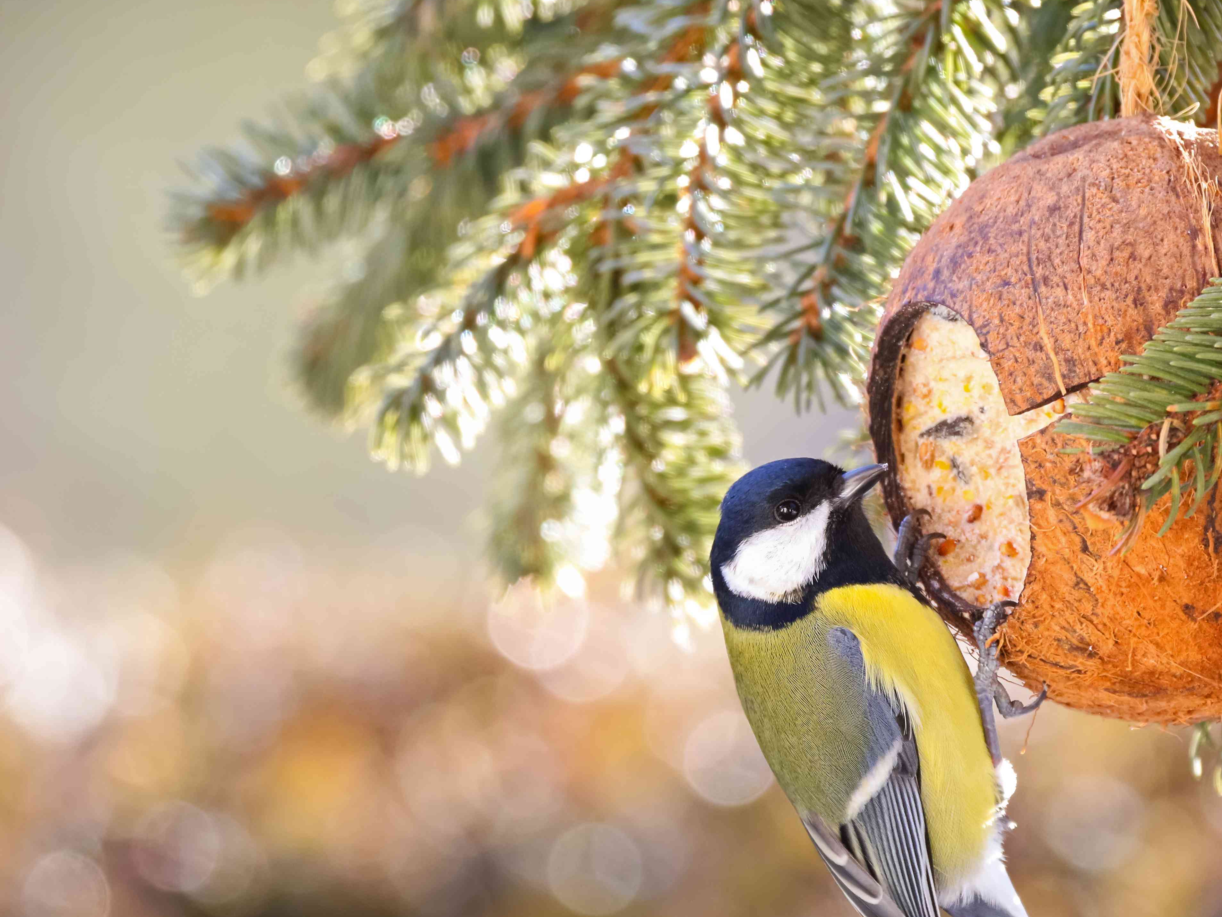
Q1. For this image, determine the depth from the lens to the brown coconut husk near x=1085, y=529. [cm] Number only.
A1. 28.9

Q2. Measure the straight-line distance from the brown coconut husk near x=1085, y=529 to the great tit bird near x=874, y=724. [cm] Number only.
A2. 10.5

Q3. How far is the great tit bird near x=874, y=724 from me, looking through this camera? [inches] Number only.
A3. 15.1

